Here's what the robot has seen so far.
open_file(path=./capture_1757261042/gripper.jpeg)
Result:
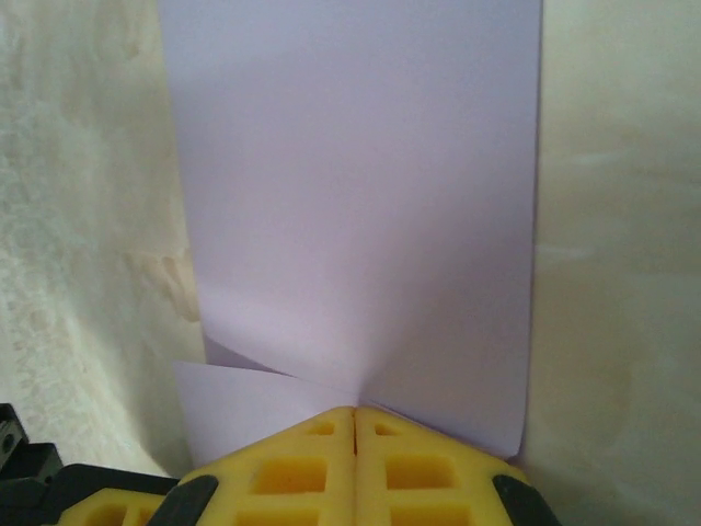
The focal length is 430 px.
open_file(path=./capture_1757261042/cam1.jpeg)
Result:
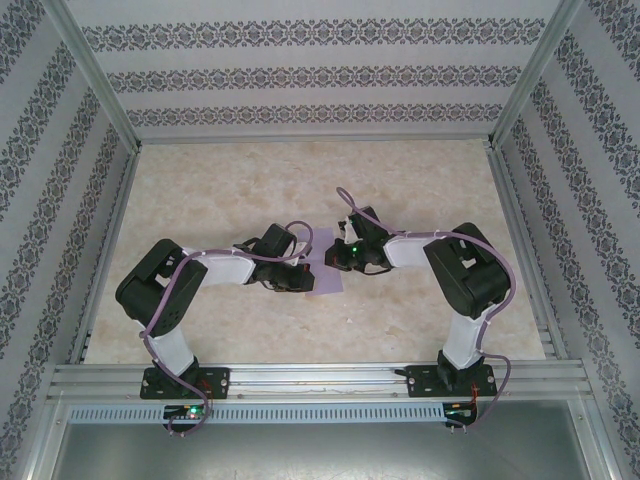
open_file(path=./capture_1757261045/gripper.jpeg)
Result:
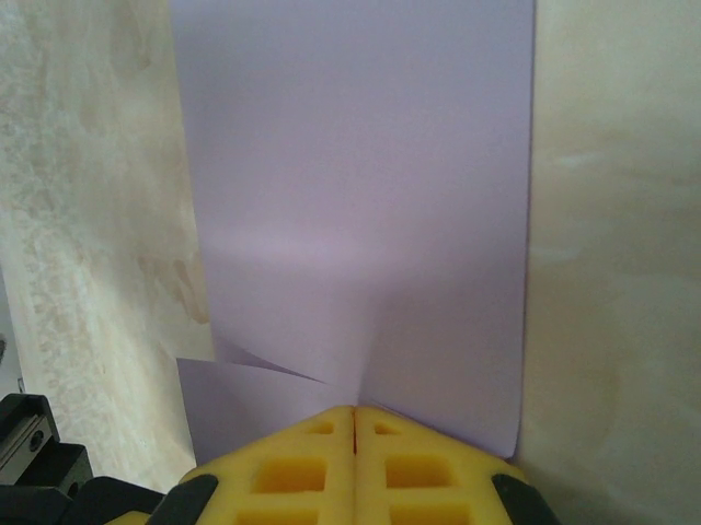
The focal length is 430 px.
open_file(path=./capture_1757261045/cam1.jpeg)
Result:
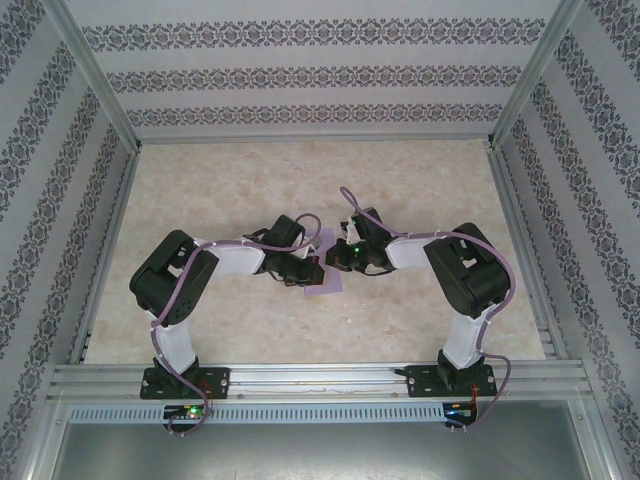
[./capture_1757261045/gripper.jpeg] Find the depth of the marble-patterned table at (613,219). 5.4 cm
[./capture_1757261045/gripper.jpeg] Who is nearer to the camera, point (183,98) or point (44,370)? point (183,98)
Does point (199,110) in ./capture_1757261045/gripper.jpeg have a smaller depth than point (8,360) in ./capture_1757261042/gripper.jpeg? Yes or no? yes
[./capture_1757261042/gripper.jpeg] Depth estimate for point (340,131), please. 8.4 cm
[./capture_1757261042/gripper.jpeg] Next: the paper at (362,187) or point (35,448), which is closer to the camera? the paper at (362,187)
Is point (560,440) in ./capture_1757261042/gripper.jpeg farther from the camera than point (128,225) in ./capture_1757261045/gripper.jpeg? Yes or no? no
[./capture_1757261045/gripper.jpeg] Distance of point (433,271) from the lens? 7.4 cm
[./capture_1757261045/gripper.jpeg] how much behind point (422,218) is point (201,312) 6.8 cm
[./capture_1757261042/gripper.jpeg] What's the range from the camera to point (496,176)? 6.5 cm
